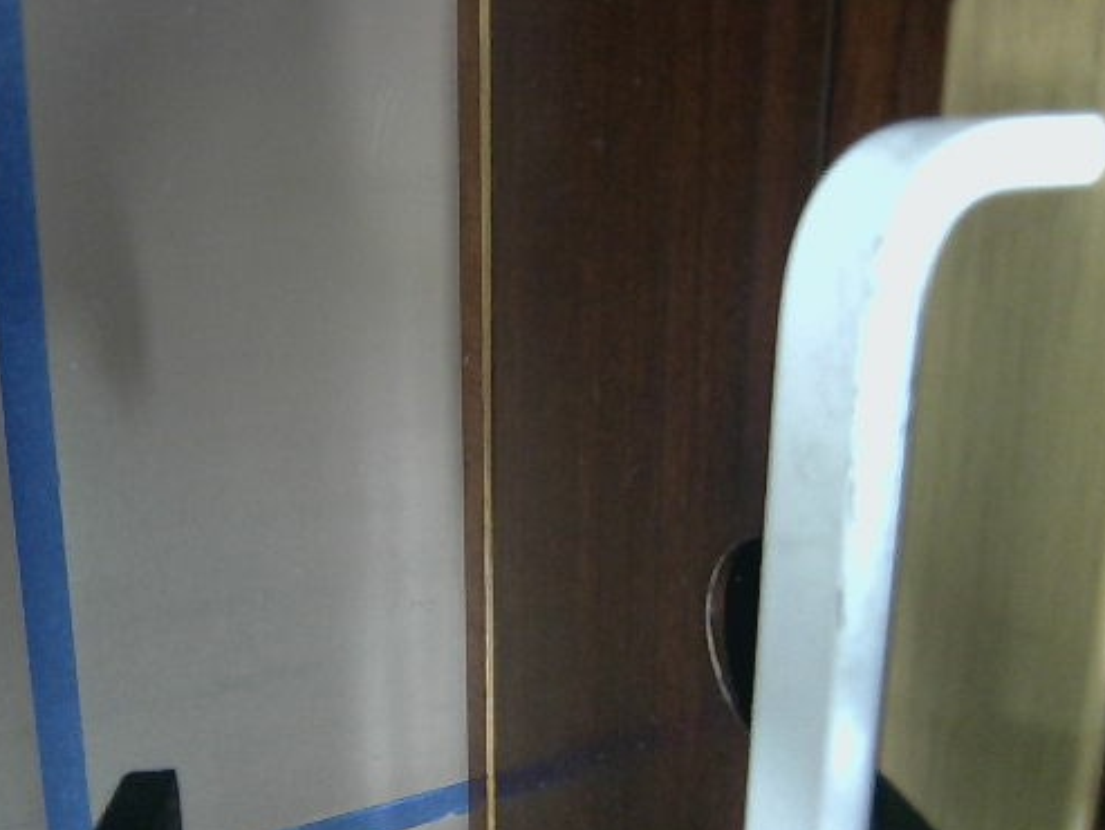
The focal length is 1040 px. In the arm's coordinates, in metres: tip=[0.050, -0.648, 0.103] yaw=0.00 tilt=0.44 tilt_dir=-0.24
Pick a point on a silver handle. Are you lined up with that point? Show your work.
Silver handle: pixel (828, 546)
Spot straight below the gripper: (280, 567)
Gap right in the image ≈ 0.014 m
Gap up in the image ≈ 0.053 m
Image right, in the arm's axes = (cos(yaw), sin(yaw)) = (cos(0.00), sin(0.00)) = (1.000, 0.000)
Image up, in the arm's axes = (-sin(yaw), cos(yaw)) = (0.000, 1.000)
Move = gap right · image right + gap up · image up = 0.014 · (1.000, 0.000) + 0.053 · (0.000, 1.000) = (0.014, 0.053) m
New position = tip + move = (0.050, -0.648) + (0.014, 0.053) = (0.064, -0.595) m
Distance to move = √(0.014² + 0.053²) = 0.055 m
Lined up (within 0.02 m)? 0.055 ≥ 0.02, so no
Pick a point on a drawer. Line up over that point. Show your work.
Drawer: pixel (651, 434)
Spot straight below the gripper: (280, 567)
Gap right in the image ≈ 0.052 m
Gap up in the image ≈ 0.044 m
Image right, in the arm's axes = (cos(yaw), sin(yaw)) = (cos(0.00), sin(0.00)) = (1.000, 0.000)
Image up, in the arm's axes = (-sin(yaw), cos(yaw)) = (0.000, 1.000)
Move = gap right · image right + gap up · image up = 0.052 · (1.000, 0.000) + 0.044 · (0.000, 1.000) = (0.052, 0.044) m
New position = tip + move = (0.050, -0.648) + (0.052, 0.044) = (0.102, -0.604) m
Distance to move = √(0.052² + 0.044²) = 0.068 m
Lined up before the move (within 0.02 m)? 0.068 ≥ 0.02, so no
